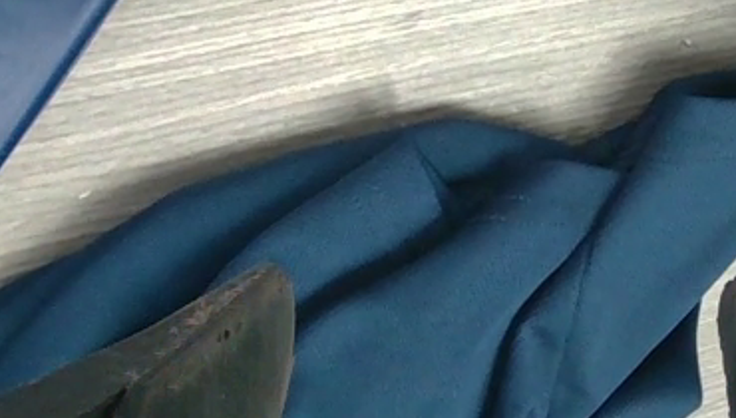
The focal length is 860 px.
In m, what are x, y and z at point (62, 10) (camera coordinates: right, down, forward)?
(-0.072, -0.048, 0.220)

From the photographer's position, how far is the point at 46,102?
236 millimetres

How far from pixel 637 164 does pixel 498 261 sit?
53 millimetres

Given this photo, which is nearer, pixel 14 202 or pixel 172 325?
pixel 172 325

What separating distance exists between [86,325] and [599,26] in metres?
0.17

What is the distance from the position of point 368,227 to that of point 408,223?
12 mm

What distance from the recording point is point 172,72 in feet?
0.80

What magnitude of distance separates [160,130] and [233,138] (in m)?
0.02

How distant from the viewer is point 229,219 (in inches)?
9.77

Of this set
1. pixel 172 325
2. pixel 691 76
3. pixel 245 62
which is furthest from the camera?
pixel 691 76

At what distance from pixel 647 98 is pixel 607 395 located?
0.11m

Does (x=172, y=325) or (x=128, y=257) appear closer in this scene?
(x=172, y=325)

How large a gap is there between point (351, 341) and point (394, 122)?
0.218 ft

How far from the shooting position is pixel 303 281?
24.8 cm

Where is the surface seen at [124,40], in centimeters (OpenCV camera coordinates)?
(-6.2, -4.4, 23.7)

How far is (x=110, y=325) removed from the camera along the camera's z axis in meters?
0.25

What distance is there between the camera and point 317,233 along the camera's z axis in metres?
0.24

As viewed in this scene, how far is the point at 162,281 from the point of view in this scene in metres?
0.25

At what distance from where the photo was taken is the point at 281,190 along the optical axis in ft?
0.82

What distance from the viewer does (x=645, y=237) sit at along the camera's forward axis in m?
0.27

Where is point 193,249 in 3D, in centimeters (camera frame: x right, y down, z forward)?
(-4.6, 1.1, 24.8)

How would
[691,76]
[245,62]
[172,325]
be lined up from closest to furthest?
[172,325] < [245,62] < [691,76]

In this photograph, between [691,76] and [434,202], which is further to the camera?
[691,76]
